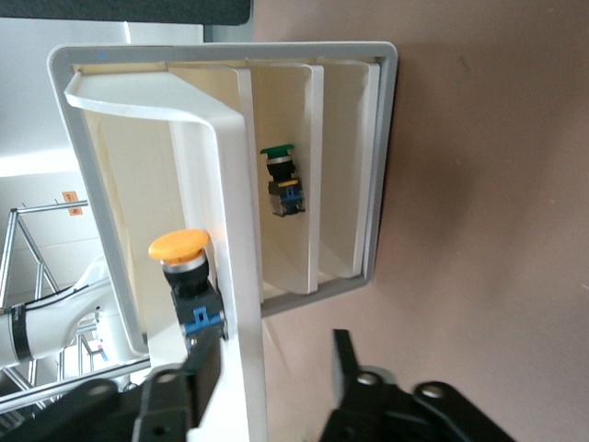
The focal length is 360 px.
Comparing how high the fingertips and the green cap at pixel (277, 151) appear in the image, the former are lower.
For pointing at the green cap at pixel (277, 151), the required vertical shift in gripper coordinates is up.
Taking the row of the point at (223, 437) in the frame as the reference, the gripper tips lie above it.
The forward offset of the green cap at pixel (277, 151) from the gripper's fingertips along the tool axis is 23.4 cm.
